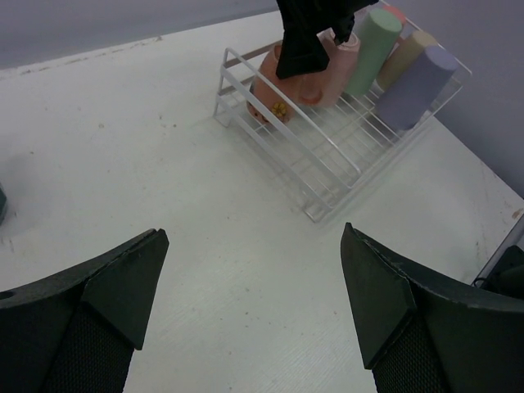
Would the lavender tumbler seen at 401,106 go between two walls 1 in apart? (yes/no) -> No.
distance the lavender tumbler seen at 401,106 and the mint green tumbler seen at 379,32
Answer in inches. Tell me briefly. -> Just about 5.1 in.
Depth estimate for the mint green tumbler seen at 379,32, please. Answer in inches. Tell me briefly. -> Estimated at 20.0 in.
